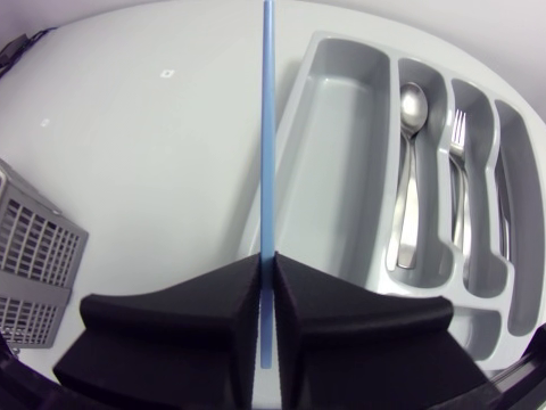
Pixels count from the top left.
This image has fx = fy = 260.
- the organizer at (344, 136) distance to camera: 24.3 centimeters
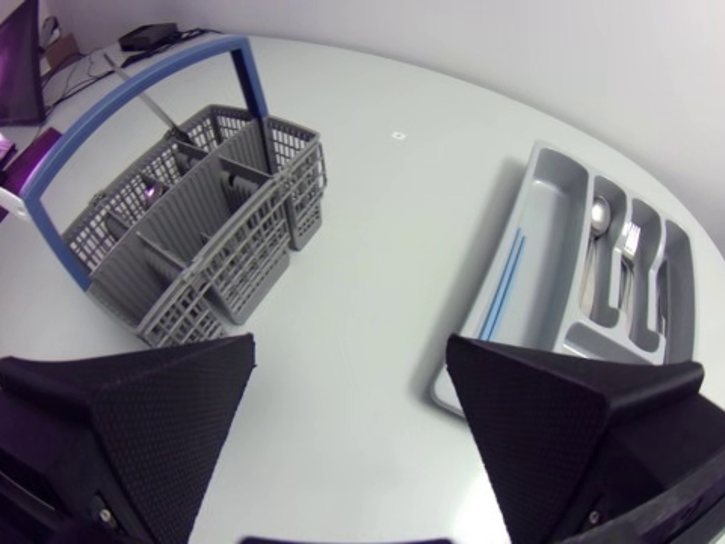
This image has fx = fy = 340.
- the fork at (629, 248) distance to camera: 35.5 centimeters
